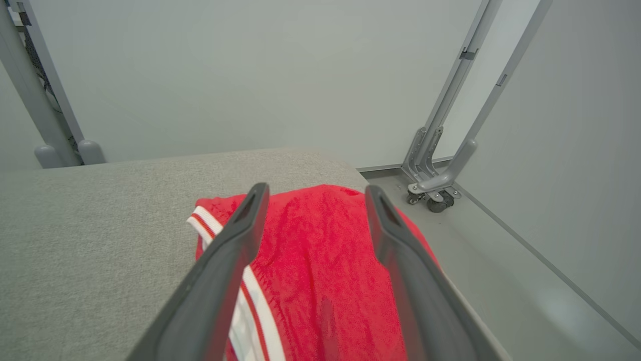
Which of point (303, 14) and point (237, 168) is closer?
point (237, 168)

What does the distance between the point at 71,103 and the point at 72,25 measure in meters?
0.15

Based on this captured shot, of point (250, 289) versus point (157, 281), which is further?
point (157, 281)

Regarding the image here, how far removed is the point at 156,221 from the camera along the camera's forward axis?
24.7 centimetres

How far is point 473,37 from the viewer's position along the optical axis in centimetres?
68.0

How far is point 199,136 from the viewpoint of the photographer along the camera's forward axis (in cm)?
60.7

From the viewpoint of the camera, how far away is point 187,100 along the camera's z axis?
0.55 metres

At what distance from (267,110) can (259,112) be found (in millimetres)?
21

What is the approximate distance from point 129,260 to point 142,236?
0.03 meters

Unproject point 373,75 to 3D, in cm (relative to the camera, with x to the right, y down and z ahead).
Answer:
(14.6, -27.7, 66.5)

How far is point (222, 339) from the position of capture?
0.07m

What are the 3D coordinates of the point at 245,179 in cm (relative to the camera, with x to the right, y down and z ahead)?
(-9.8, 0.3, 32.3)

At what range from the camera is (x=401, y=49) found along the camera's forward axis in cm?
64.7

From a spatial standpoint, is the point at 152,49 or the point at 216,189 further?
the point at 152,49

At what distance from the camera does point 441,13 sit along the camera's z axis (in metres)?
0.62

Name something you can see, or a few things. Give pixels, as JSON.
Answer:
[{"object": "floor", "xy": [501, 281]}]

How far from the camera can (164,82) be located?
0.51 m

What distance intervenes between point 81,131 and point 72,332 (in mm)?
524
